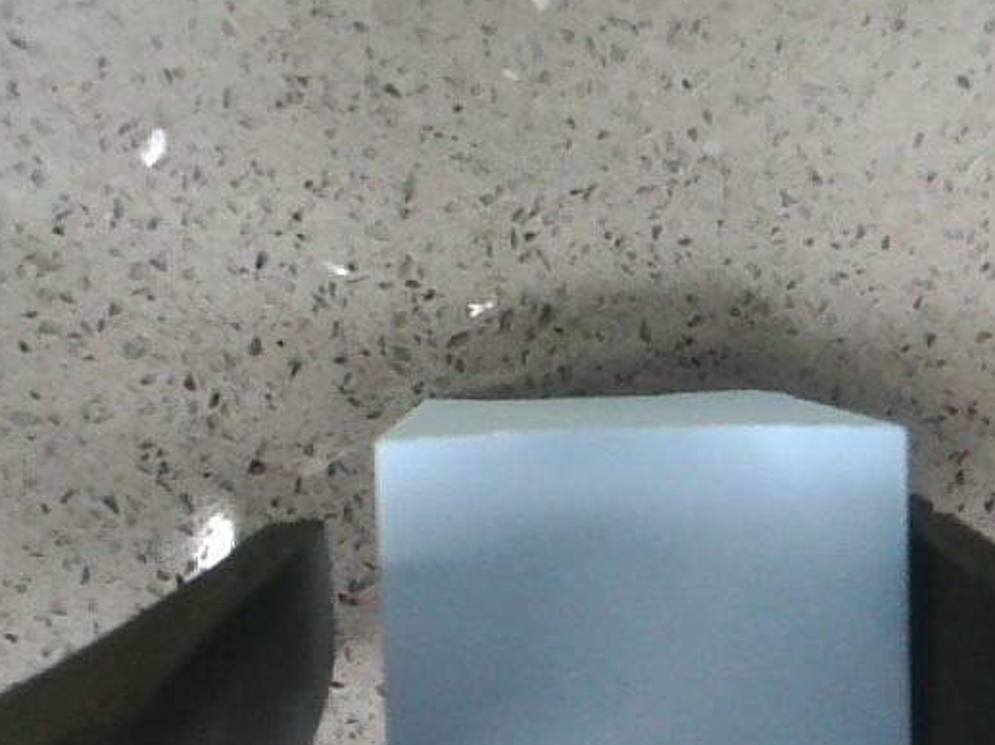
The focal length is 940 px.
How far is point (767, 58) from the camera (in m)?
0.165
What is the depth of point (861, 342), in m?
0.168
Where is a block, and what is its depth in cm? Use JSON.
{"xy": [646, 594], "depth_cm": 10.5}
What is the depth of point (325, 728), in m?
0.161
